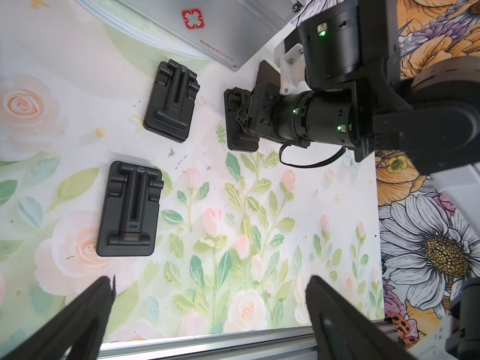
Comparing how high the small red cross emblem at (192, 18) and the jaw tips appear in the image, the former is higher.
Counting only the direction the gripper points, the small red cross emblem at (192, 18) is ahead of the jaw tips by 33 centimeters.
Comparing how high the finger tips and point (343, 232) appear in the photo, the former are lower.
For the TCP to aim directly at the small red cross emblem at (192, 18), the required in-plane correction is 3 centimeters to the left and 15 centimeters up.
